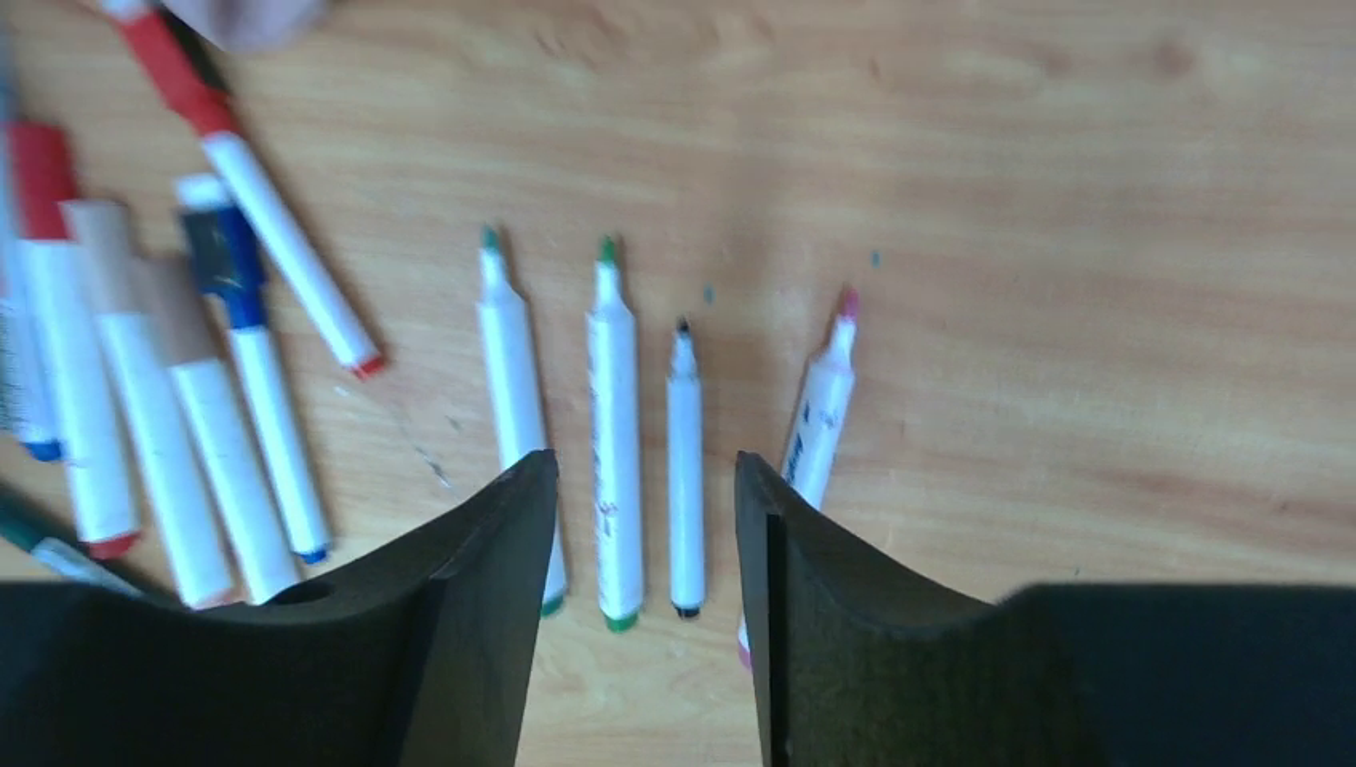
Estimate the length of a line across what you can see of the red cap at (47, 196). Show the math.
True size ≈ 3.0 cm
Edge pixels: (35, 123), (54, 238)
Apparent size = √((54 - 35)² + (238 - 123)²) = 117 px
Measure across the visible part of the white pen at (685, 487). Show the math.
True size ≈ 8.9 cm
Edge pixels: (682, 318), (688, 619)
Apparent size = √((688 - 682)² + (619 - 318)²) = 301 px
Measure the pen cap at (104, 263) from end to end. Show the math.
True size ≈ 3.0 cm
Edge pixels: (92, 200), (115, 312)
Apparent size = √((115 - 92)² + (312 - 200)²) = 114 px
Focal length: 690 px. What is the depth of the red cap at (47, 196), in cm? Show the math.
Distance = focal length × true size / apparent size = 690 × 3.0 / 117 = 17.7 cm
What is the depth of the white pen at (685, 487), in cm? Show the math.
Distance = focal length × true size / apparent size = 690 × 8.9 / 301 = 20.4 cm
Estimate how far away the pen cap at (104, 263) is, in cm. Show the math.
Distance = focal length × true size / apparent size = 690 × 3.0 / 114 = 18.2 cm
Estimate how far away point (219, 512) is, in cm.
20.7
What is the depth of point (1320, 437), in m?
0.189
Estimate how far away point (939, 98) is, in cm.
17.5
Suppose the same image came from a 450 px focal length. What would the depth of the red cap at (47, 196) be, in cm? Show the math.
Distance = focal length × true size / apparent size = 450 × 3.0 / 117 = 11.5 cm
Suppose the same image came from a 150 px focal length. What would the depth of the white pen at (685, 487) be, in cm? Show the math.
Distance = focal length × true size / apparent size = 150 × 8.9 / 301 = 4.4 cm
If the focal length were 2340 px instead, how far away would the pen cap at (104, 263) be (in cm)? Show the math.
Distance = focal length × true size / apparent size = 2340 × 3.0 / 114 = 61.6 cm
